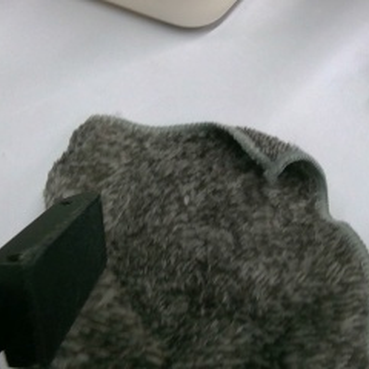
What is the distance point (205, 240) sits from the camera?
138mm

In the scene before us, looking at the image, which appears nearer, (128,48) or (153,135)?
(153,135)

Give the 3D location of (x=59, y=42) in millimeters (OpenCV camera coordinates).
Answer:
(-95, -108, 262)

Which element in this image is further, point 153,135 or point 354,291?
point 153,135

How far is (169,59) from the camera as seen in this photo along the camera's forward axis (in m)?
0.248

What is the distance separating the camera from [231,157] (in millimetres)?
171

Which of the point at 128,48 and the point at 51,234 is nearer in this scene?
the point at 51,234

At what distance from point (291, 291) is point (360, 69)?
19.4 cm

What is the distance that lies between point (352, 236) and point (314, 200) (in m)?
0.033

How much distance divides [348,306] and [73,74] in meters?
0.225

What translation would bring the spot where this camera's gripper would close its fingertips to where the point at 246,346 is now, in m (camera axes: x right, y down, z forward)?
(0.002, 0.048, 0.000)

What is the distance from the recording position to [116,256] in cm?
14.6

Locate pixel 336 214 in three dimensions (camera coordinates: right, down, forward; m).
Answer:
(0.085, 0.017, 0.180)

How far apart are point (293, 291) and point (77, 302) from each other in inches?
2.89

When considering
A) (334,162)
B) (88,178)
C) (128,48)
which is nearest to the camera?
(88,178)

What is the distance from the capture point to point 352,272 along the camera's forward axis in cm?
11.7

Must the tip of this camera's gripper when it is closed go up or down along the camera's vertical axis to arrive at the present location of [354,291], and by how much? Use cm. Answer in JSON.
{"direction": "down", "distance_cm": 3.1}

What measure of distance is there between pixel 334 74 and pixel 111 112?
0.526 feet

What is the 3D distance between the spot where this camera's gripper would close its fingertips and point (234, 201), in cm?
4.1

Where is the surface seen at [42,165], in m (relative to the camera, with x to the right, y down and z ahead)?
(-0.084, -0.011, 0.206)

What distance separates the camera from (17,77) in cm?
24.5

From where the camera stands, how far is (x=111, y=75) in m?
0.242

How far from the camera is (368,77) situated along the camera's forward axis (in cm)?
23.1

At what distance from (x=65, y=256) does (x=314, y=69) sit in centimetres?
22.5

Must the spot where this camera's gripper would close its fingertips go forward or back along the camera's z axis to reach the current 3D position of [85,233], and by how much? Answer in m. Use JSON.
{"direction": "back", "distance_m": 0.027}

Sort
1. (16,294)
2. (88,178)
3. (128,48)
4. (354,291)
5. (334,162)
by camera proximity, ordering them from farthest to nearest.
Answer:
(128,48)
(334,162)
(88,178)
(354,291)
(16,294)

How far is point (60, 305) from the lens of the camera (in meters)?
0.074
